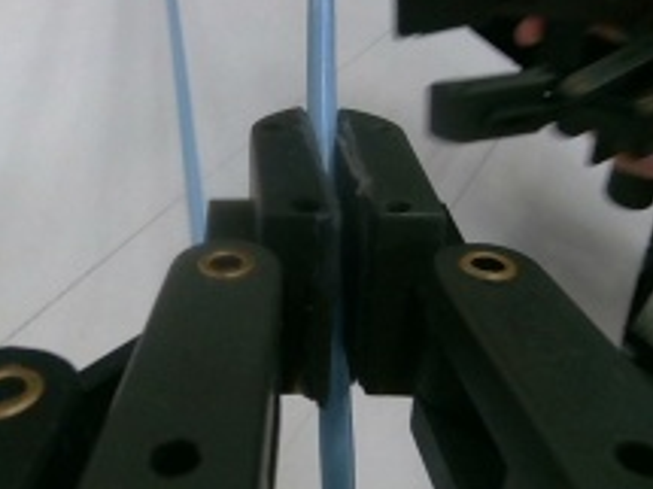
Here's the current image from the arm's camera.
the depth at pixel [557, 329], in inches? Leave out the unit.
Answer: 2.8
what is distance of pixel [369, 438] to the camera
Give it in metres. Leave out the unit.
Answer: 0.245
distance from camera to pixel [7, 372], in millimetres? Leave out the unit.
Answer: 63
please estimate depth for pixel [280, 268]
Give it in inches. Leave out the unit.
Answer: 3.1
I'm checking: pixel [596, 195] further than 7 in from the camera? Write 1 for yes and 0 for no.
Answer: 1
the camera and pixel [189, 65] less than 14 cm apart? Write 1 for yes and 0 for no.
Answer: 0
